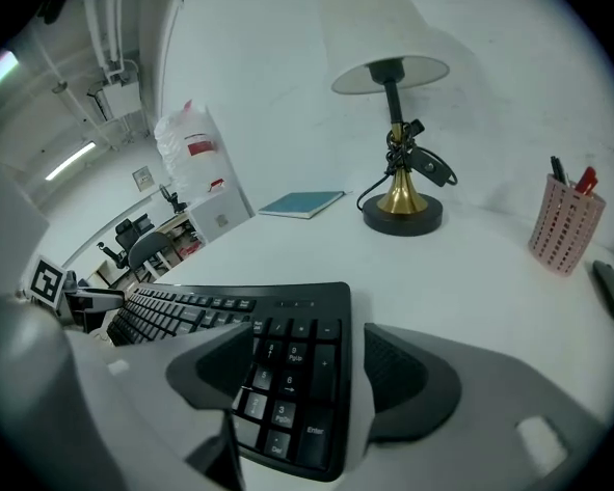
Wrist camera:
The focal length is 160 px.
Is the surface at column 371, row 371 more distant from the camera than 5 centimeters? Yep
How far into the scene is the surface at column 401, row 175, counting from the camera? 20.3 centimeters
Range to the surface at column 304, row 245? 25.8 centimeters
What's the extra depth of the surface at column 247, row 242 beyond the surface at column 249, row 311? 19.9 centimeters
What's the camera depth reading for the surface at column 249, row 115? 44.6 centimeters
